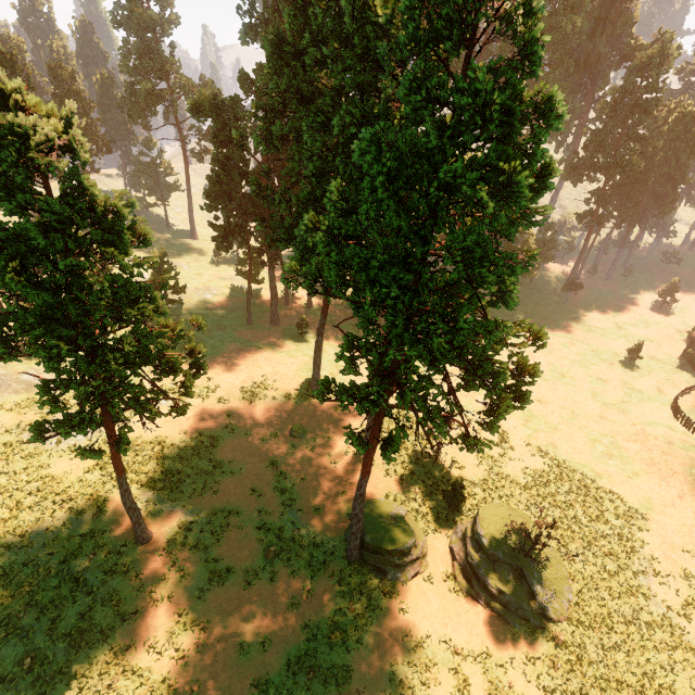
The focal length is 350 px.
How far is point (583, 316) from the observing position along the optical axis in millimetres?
60625

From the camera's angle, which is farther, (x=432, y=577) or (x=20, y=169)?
(x=432, y=577)

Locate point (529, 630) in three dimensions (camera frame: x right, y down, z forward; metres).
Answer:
(11.14, 17.32, 21.28)

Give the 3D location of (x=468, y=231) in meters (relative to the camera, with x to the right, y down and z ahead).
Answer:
(4.35, -4.16, 12.49)

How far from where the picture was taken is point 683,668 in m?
20.0

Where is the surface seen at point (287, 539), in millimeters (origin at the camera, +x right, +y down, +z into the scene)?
(-4184, 13306, 24125)

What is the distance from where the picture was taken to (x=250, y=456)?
2988 cm

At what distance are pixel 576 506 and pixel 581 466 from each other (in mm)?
5287

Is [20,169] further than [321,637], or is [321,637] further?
[321,637]

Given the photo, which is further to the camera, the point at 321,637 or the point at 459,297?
the point at 321,637

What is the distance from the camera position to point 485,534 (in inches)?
899

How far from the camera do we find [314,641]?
1973 centimetres

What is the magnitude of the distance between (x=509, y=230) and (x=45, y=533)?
30245 mm

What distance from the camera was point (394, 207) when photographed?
10125mm

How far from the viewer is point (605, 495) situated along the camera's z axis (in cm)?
2977

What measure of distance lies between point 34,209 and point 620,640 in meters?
36.1

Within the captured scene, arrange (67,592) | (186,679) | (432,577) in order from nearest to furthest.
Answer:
(186,679) < (67,592) < (432,577)

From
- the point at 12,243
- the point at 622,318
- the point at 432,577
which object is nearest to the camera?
the point at 12,243

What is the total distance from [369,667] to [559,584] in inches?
528

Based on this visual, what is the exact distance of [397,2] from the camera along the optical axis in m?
9.54

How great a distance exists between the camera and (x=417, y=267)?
11828 millimetres

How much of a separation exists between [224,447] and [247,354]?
46.3 feet

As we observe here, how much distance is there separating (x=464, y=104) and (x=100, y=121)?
75.0m
